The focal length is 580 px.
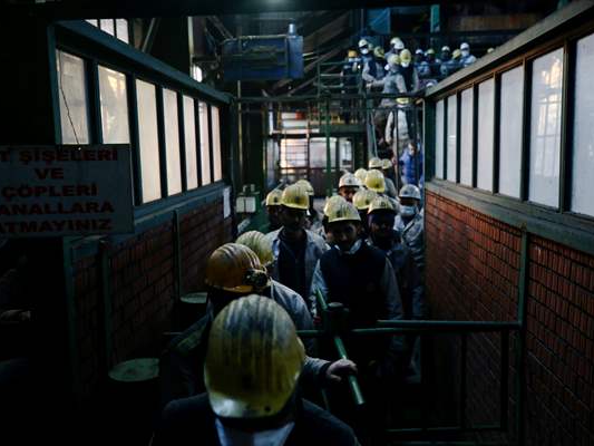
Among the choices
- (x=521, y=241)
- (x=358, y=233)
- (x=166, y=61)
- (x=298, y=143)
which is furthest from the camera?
(x=298, y=143)

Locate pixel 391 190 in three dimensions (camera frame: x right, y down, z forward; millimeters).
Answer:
(2042, -709, 12632)

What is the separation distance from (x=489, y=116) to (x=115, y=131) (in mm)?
3639

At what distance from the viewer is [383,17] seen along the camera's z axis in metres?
30.4

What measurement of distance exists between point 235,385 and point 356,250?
12.0 feet

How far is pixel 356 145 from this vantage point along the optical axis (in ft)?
78.4

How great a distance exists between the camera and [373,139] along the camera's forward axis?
18761 mm

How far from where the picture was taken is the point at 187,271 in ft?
24.9

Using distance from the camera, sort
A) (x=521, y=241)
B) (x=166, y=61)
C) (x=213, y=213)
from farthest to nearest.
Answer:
(x=166, y=61)
(x=213, y=213)
(x=521, y=241)

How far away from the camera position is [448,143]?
7.86m

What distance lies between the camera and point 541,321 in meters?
4.18

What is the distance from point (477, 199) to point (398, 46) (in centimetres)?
1714

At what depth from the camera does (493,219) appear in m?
5.41

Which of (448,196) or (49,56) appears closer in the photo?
(49,56)

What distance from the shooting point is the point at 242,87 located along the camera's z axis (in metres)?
20.8

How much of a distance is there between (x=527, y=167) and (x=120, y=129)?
3.61m

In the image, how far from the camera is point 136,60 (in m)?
5.50

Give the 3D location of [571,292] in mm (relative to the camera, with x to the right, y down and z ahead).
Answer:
(1718, 437, 3684)

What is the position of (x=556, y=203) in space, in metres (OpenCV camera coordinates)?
(1.83, -0.14, 4.15)

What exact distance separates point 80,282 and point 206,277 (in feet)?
4.00

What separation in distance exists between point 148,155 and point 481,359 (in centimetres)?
399

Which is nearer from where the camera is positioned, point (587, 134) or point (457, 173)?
point (587, 134)

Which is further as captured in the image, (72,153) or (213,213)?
(213,213)
